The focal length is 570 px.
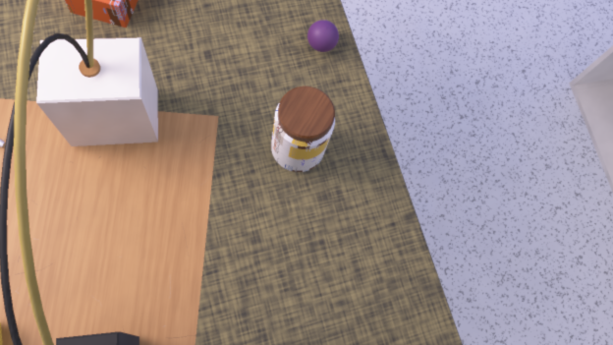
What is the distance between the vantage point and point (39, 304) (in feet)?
1.33

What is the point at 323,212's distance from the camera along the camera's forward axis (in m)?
0.71

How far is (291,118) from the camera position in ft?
2.03

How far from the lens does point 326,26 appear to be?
2.446 feet

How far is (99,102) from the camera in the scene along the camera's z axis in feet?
1.96

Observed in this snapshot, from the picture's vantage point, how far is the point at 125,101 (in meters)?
0.60

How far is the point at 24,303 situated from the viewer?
642 mm

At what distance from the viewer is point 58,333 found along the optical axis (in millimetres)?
636

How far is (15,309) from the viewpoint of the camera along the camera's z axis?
0.64m
